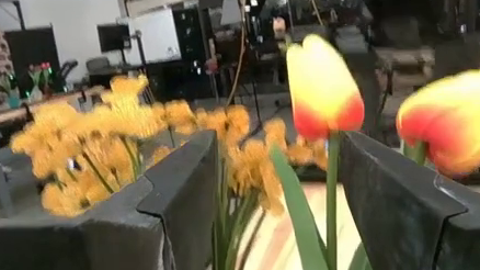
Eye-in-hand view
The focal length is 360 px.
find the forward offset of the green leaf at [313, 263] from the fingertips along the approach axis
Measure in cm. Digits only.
2.5
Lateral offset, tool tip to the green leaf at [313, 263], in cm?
right 2.0
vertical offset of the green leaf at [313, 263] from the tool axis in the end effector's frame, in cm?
down 7.4
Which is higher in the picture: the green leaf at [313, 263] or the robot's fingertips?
the robot's fingertips
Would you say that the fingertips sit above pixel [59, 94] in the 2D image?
no
